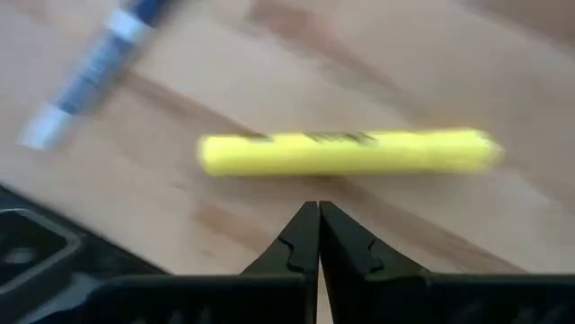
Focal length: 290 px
From the yellow marker at pixel (x=460, y=151) to the blue marker at pixel (x=132, y=21) it is 6.2 inches.
The yellow marker at pixel (x=460, y=151) is approximately 0.7 inches in width.
Tip to tip, the yellow marker at pixel (x=460, y=151) measures about 5.3 inches.
